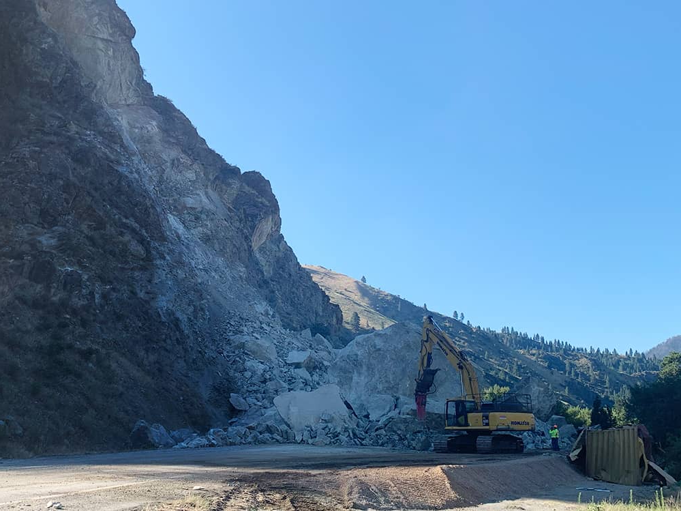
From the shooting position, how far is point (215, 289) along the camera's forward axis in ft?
153

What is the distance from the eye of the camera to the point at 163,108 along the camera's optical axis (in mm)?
60152

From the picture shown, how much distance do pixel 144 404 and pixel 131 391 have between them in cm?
82

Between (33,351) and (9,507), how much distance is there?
63.0ft

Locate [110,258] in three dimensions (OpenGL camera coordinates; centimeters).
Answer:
(-1316, -20, -3339)

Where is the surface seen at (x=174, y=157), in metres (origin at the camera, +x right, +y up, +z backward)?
(-15.58, 9.18, -54.66)

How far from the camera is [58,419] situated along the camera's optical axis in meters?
22.3

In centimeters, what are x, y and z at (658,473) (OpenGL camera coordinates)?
(1001, -683, -1776)

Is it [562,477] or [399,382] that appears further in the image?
[399,382]

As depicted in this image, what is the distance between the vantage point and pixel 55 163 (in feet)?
111

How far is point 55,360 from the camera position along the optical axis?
989 inches

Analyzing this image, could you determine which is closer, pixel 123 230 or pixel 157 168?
pixel 123 230

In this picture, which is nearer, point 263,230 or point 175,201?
point 175,201

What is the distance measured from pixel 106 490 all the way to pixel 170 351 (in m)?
24.2

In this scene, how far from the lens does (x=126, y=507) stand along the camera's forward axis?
25.8ft

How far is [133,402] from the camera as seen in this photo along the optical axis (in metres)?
26.3

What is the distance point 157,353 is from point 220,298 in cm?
1470

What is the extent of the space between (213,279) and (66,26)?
962 inches

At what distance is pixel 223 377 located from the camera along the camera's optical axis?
115ft

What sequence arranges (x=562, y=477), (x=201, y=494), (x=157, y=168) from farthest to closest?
1. (x=157, y=168)
2. (x=562, y=477)
3. (x=201, y=494)

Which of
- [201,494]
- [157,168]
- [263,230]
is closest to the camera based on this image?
[201,494]

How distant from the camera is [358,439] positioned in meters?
29.3

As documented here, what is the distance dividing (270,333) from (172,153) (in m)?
20.7
